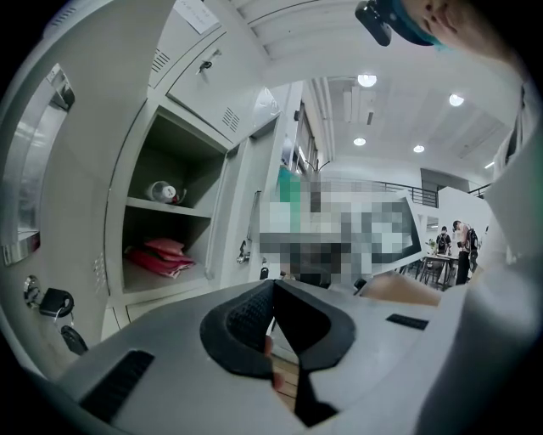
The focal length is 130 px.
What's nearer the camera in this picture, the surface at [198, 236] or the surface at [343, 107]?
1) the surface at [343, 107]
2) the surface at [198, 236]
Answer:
2) the surface at [198, 236]
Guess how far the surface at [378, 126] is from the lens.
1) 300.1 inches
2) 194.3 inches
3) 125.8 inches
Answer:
3) 125.8 inches
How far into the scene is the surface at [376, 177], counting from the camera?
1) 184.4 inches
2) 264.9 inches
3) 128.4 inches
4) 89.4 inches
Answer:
1) 184.4 inches
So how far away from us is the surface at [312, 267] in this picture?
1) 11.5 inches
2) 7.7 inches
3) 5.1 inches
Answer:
3) 5.1 inches
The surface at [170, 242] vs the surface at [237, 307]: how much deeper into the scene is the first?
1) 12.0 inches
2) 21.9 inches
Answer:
1) 12.0 inches
